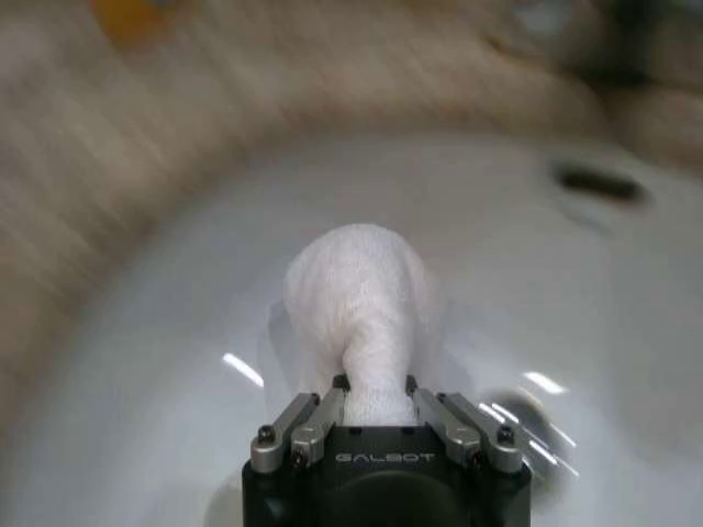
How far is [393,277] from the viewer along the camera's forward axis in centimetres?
19.6

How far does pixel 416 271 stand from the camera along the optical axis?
0.214 m

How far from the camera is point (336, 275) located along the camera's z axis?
19.4cm

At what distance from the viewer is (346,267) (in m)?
0.194

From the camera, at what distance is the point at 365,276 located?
0.191 metres
